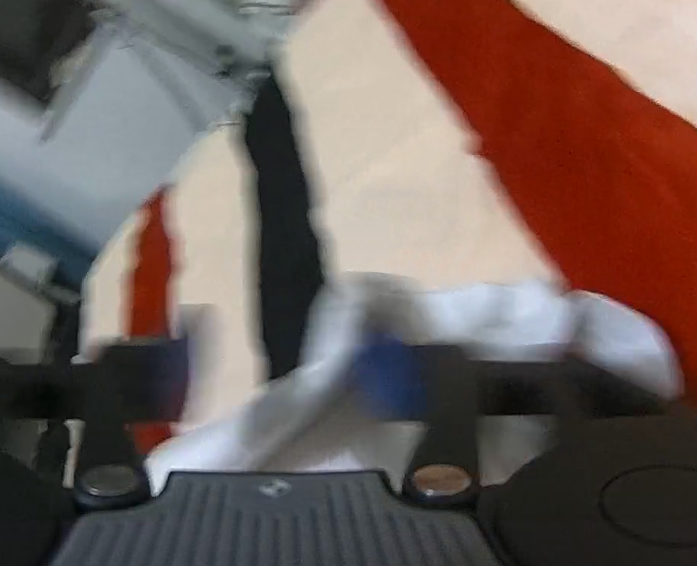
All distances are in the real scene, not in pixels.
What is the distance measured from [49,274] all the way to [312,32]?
1.600 m

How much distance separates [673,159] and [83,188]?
1941mm

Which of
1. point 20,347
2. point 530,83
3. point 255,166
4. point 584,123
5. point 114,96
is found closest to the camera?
point 584,123

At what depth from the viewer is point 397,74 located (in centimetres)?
38.0

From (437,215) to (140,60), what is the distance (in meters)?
1.551

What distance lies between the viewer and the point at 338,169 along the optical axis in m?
0.378

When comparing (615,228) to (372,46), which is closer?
(615,228)

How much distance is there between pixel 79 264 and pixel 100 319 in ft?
4.652

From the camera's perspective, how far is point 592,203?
226 mm

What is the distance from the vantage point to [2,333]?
125.5cm

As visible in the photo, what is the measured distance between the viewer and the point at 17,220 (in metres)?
1.733

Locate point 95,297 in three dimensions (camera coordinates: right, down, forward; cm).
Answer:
(-31.9, 2.6, 67.0)

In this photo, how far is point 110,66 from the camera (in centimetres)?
154.1

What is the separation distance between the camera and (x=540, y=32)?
11.37 inches

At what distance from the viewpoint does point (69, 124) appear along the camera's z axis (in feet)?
5.414

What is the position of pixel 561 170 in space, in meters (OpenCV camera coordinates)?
(0.100, -0.049, 0.246)

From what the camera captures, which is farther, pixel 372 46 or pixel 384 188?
pixel 372 46

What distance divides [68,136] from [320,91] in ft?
5.125

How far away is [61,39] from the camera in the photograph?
154.6 centimetres

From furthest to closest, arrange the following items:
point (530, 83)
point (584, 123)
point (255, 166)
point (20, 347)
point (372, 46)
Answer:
point (20, 347)
point (255, 166)
point (372, 46)
point (530, 83)
point (584, 123)

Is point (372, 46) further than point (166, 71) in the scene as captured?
No

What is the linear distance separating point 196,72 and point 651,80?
55.15 inches

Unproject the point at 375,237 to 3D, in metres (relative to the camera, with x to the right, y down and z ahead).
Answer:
(0.015, -0.026, 0.318)
